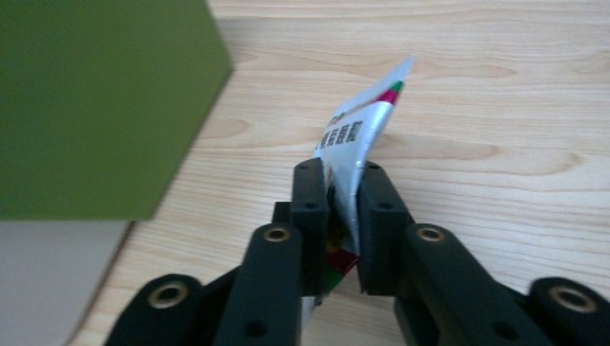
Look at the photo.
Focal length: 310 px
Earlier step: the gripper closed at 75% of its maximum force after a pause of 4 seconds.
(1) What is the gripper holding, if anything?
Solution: It is holding a small, shiny packet between its two black fingers.
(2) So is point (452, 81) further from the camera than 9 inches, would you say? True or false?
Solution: false
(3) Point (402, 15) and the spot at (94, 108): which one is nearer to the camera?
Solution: the spot at (94, 108)
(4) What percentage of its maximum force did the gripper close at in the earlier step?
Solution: It closed at 75% of its maximum force.
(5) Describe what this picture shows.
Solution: A black two-fingered gripper pinches a shiny white packet with coloured markings above a light wood-grain surface, with a flat green object at the upper left and a pale grey area below it.
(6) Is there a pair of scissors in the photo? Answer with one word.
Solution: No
